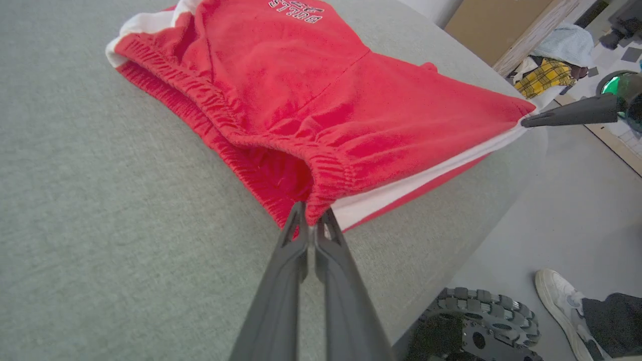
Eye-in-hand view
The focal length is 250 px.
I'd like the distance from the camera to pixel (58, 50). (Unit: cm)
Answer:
17.5
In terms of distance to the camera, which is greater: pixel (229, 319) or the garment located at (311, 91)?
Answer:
garment located at (311, 91)
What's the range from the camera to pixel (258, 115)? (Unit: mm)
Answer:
182
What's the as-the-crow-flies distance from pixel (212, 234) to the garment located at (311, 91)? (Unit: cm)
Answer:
13.8
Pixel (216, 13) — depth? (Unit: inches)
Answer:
8.8
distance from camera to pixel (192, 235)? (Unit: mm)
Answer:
142
